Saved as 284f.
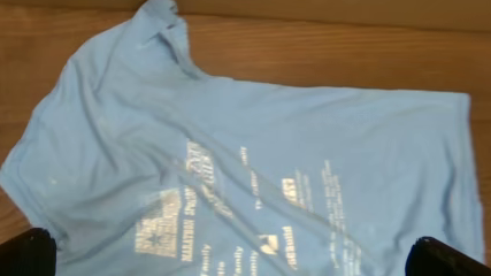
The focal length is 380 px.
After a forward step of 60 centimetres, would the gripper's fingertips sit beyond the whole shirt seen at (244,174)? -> yes
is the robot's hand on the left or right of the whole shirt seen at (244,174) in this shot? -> left
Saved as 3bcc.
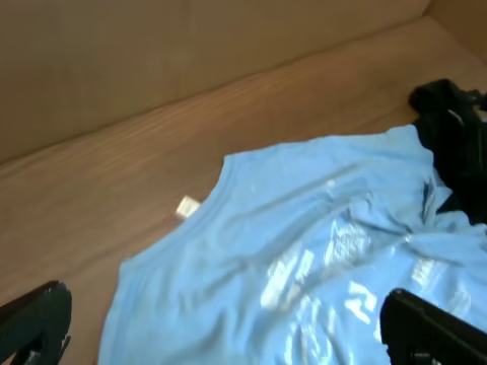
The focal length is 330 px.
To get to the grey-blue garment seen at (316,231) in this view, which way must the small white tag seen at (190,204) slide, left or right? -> right
